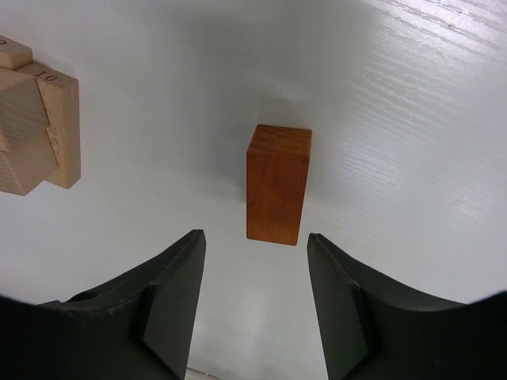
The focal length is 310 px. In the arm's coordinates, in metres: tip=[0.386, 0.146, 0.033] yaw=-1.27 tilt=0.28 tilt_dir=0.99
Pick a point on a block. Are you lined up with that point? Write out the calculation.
Block: pixel (279, 150)
Spot straight below the gripper: (260, 213)
Offset right in the image: about 0.009 m
Offset up in the image: about 0.037 m
Image right, in the arm's axes = (cos(yaw), sin(yaw)) = (cos(-1.27), sin(-1.27)) = (0.296, -0.955)
Image up, in the arm's axes = (-sin(yaw), cos(yaw)) = (0.955, 0.296)
Move = offset right * image right + offset up * image up = 0.009 * (0.296, -0.955) + 0.037 * (0.955, 0.296) = (0.038, 0.002) m
Goal = tip + move = (0.386, 0.146) + (0.038, 0.002) = (0.424, 0.148) m
Length of the move = sqrt(0.038^2 + 0.002^2) = 0.038 m
Lined up (within 0.02 m)? 0.038 >= 0.02, so no
